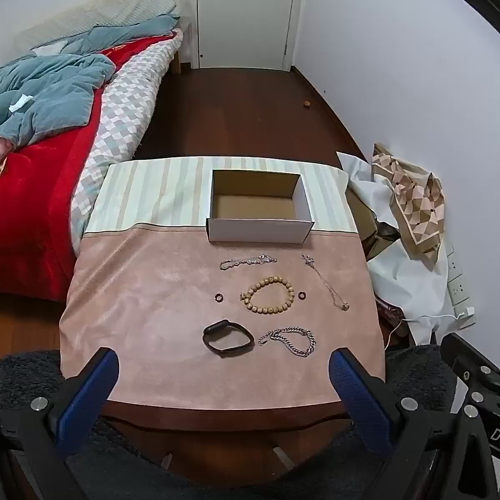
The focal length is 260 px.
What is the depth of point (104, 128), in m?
0.60
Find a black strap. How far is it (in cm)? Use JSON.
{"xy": [221, 325], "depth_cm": 38.3}
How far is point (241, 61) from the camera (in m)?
1.78
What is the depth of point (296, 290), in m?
0.43
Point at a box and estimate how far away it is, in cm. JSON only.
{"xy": [253, 206], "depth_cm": 50.8}
